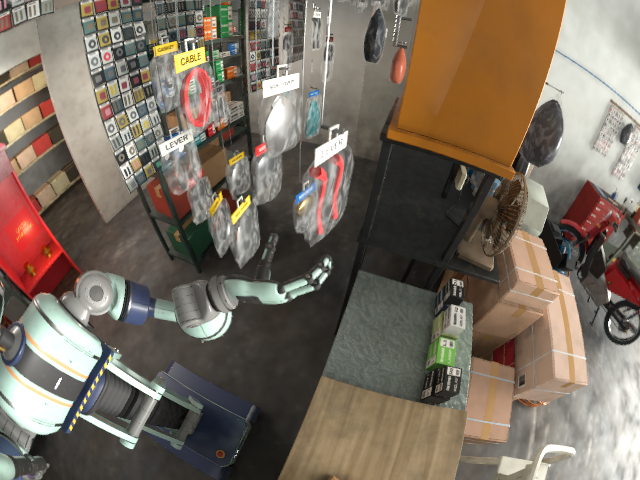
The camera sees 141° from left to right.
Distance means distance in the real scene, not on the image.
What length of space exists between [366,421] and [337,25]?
3472mm

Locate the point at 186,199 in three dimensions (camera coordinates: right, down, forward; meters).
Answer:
(-0.903, -0.274, 1.593)

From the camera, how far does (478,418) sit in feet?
2.678

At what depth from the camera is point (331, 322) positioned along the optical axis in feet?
5.808

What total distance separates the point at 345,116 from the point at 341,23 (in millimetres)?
1240

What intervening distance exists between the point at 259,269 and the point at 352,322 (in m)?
0.584

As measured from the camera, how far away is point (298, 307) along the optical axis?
1.837 metres

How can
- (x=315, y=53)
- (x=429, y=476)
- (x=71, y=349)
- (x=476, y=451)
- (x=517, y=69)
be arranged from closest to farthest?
(x=71, y=349) < (x=517, y=69) < (x=429, y=476) < (x=476, y=451) < (x=315, y=53)

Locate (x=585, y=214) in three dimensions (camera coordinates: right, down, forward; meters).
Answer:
(3.524, -0.338, 2.163)

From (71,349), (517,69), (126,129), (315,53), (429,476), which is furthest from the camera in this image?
(315,53)

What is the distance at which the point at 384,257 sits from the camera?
7.248 ft

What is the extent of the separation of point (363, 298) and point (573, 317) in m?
1.217

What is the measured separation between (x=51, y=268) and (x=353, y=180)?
11.382 ft

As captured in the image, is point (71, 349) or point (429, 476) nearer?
point (71, 349)

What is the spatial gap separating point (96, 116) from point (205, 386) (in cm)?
263.2

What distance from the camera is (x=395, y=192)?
1205mm

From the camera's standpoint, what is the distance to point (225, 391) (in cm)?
126.1

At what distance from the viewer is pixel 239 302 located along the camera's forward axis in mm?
1824

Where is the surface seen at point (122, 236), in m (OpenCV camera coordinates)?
(-2.045, -0.036, 2.165)

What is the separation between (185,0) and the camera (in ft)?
2.394

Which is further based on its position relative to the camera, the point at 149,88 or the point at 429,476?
the point at 149,88

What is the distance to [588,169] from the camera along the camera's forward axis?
2105mm

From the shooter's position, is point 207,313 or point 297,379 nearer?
point 207,313
